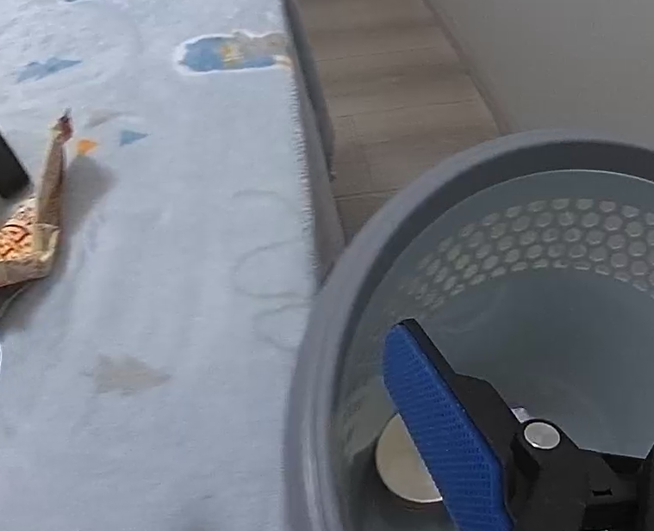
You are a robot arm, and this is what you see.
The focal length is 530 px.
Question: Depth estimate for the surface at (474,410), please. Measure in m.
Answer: 0.09 m.

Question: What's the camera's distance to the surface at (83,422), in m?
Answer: 0.19 m.

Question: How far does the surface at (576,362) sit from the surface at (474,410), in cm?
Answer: 29 cm.

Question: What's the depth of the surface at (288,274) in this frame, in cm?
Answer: 22 cm.

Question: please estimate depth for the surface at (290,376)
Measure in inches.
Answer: 8 in.

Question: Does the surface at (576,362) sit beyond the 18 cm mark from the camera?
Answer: Yes.

